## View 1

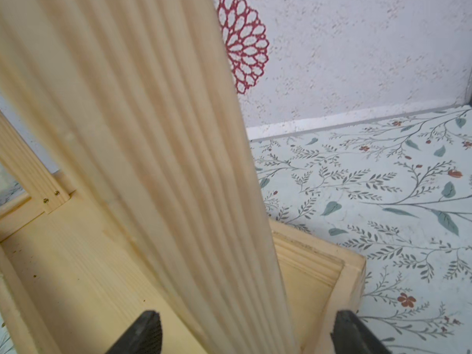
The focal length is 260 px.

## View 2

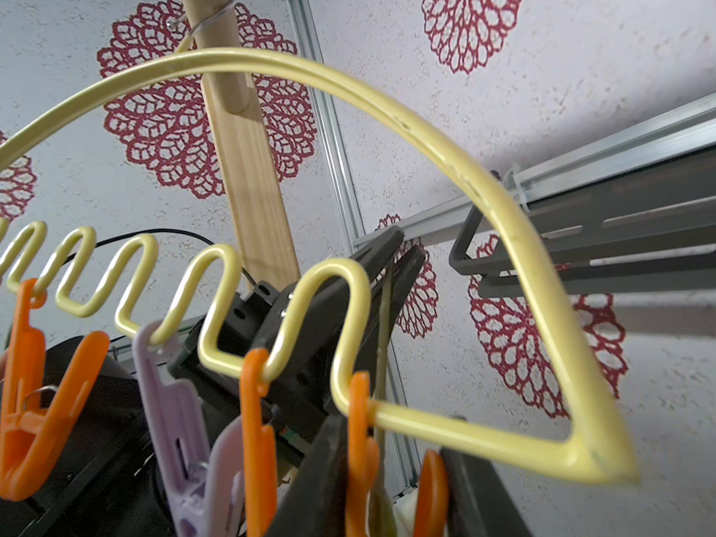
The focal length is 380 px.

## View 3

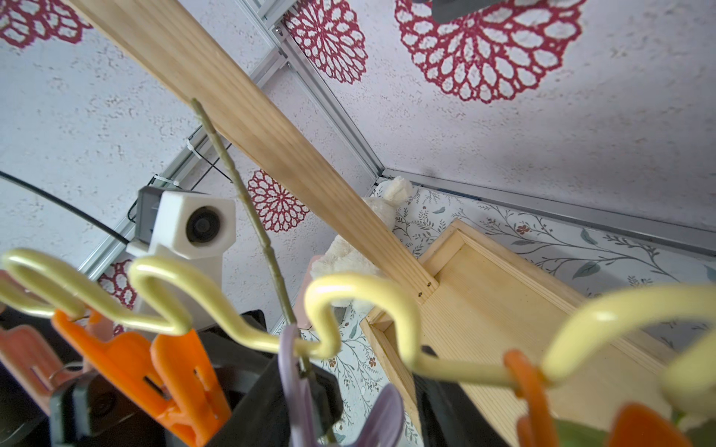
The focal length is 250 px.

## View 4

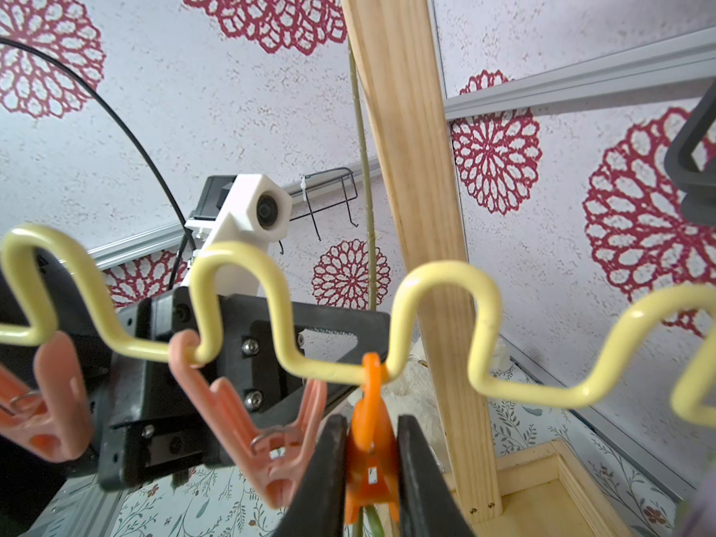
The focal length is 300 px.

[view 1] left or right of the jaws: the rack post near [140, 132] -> left
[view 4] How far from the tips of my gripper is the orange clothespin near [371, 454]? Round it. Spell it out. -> one centimetre
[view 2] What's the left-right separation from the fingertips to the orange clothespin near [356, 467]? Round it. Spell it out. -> left by one centimetre
